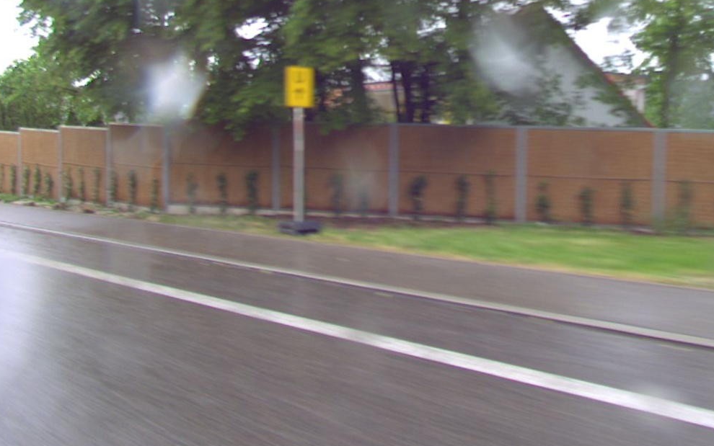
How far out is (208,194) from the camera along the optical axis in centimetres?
1547

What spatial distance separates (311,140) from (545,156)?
467 centimetres

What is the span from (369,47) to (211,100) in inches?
174

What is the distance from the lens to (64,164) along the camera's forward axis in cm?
1907

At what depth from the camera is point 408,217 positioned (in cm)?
1413

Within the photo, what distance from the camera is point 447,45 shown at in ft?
41.4

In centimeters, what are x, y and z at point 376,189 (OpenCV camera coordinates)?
(39, -64, 1427)

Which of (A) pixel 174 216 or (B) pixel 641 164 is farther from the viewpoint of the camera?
(A) pixel 174 216

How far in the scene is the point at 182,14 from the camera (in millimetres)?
13391

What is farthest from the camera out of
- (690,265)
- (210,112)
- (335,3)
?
(210,112)

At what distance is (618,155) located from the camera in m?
12.7

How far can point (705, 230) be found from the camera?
12.2m

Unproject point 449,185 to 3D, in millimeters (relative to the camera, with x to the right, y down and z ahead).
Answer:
(1794, -692, 13787)

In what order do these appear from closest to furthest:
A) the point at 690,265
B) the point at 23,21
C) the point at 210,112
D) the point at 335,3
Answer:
1. the point at 690,265
2. the point at 335,3
3. the point at 210,112
4. the point at 23,21

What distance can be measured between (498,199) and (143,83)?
790cm

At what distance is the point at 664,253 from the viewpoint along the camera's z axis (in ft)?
27.2

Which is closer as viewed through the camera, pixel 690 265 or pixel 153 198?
pixel 690 265

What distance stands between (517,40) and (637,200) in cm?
358

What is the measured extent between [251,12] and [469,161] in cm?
510

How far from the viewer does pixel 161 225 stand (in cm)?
1382

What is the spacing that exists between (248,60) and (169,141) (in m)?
2.33

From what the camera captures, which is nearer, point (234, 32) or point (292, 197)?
point (234, 32)

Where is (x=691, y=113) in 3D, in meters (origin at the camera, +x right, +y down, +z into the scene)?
(15.50, -4.88, 31.71)
